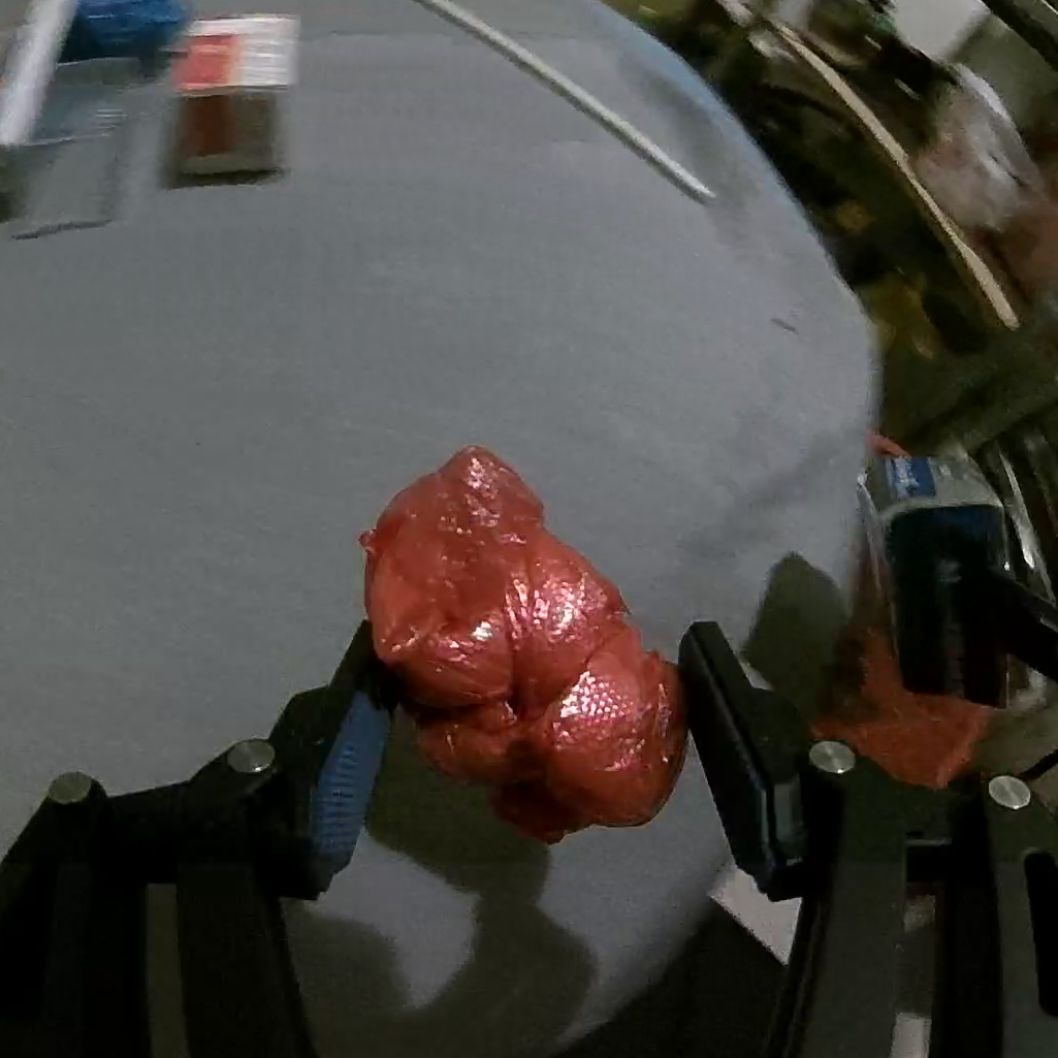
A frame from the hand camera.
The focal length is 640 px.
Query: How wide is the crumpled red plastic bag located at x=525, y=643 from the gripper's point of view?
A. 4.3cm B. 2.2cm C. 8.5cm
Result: A. 4.3cm
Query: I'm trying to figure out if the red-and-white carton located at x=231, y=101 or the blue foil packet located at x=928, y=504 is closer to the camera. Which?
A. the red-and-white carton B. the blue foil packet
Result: B. the blue foil packet
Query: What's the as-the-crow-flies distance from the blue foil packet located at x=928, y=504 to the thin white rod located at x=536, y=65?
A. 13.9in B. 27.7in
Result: A. 13.9in
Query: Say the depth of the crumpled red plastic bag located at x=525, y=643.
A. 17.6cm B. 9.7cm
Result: B. 9.7cm
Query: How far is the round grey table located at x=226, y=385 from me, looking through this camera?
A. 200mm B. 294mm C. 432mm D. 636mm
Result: A. 200mm
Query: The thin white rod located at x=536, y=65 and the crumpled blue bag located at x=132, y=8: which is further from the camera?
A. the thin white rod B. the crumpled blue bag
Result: A. the thin white rod
